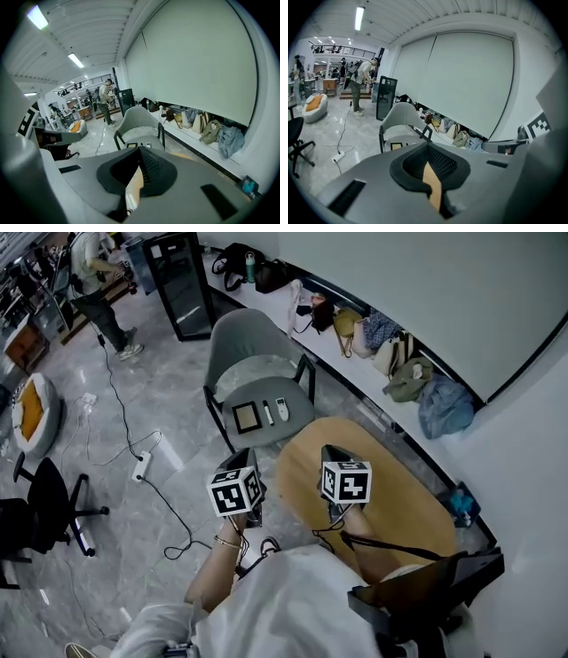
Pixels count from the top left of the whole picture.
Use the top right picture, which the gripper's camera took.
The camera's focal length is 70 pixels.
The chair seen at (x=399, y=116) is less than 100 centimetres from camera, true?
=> Yep
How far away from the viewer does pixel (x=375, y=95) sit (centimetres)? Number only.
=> 223.9
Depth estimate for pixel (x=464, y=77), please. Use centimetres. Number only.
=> 102.1
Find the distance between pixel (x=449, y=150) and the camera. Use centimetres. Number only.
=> 7.8
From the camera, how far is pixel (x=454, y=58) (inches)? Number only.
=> 42.2
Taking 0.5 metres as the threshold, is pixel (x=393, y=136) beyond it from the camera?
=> Yep
